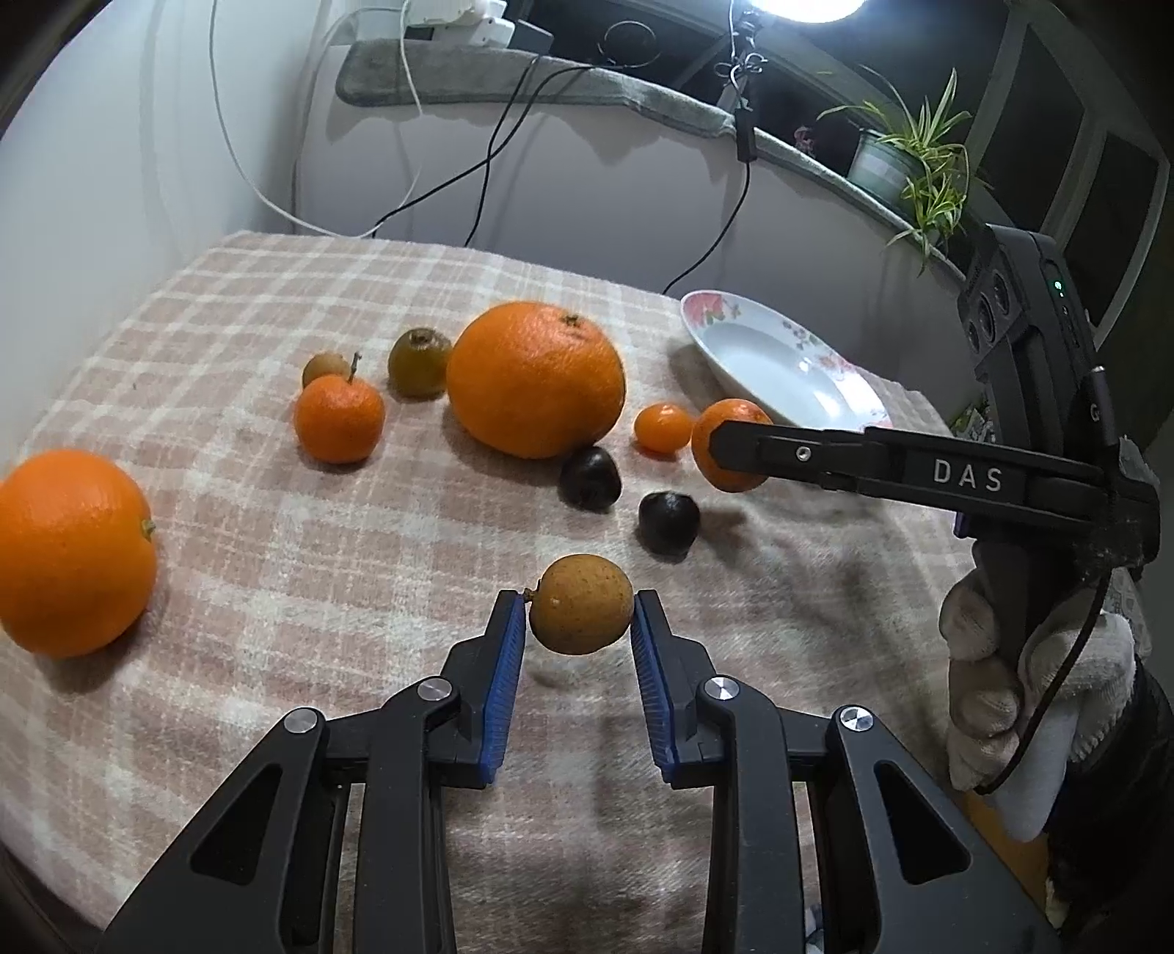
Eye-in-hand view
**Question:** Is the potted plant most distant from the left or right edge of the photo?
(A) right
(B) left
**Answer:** B

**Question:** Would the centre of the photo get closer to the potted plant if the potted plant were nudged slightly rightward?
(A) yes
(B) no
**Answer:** B

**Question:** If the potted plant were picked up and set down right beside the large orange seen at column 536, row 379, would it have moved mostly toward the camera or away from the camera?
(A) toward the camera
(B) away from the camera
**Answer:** A

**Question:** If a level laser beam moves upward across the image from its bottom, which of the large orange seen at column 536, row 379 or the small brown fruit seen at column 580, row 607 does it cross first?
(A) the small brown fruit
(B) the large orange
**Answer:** A

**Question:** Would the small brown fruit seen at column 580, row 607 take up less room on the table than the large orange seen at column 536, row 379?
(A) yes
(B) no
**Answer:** A

